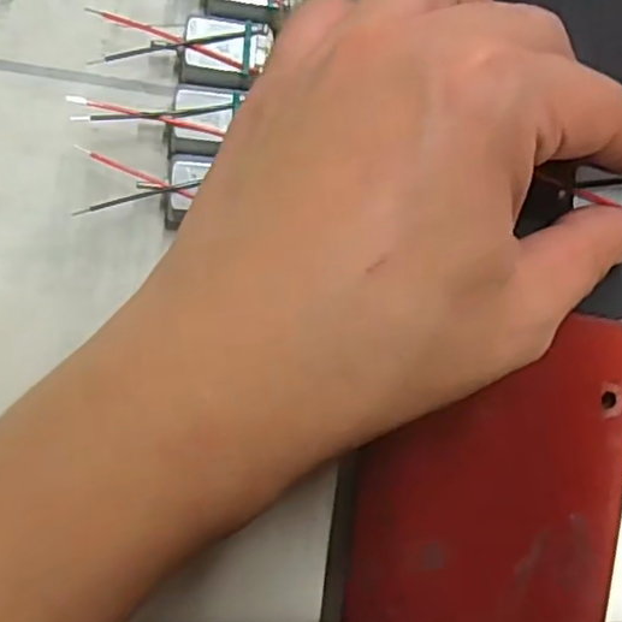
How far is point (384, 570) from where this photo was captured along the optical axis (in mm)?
207

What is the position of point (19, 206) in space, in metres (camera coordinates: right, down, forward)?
(-0.083, -0.030, 0.208)

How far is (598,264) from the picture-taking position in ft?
0.604

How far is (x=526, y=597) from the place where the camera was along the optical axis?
0.217 meters

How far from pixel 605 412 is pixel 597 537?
0.038 meters

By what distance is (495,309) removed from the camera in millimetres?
150

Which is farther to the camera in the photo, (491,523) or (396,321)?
(491,523)

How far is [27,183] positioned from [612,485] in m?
0.196

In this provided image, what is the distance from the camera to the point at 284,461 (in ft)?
0.462

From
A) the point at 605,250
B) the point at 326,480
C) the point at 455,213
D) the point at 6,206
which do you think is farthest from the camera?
the point at 326,480

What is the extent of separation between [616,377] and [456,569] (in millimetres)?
75

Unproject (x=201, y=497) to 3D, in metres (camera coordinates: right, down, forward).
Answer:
(-0.020, 0.035, 0.138)

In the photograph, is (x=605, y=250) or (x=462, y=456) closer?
(x=605, y=250)

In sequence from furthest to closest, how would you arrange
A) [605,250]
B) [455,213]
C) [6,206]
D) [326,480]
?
[326,480] → [6,206] → [605,250] → [455,213]

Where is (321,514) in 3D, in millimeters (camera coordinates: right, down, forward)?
(4, 64, 231)

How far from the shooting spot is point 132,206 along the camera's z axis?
0.214 metres

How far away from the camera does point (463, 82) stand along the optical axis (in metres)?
0.133

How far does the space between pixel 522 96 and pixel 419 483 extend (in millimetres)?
117

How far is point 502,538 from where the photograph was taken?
0.703 feet

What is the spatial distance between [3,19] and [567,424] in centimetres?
20.1

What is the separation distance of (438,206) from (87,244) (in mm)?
116

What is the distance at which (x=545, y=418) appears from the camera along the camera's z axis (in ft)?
0.706

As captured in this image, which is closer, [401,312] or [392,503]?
[401,312]
